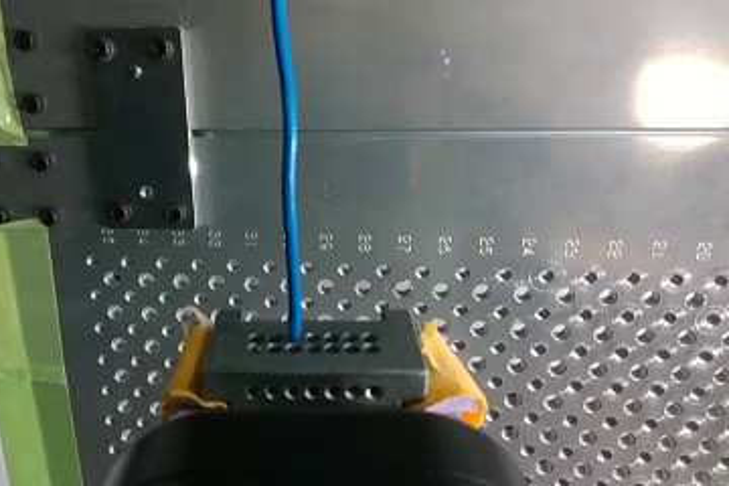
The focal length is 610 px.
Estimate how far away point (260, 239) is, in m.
0.320
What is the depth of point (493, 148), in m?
0.290
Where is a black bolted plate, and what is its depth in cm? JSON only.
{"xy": [138, 122], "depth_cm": 30.7}
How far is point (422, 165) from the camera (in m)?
0.297
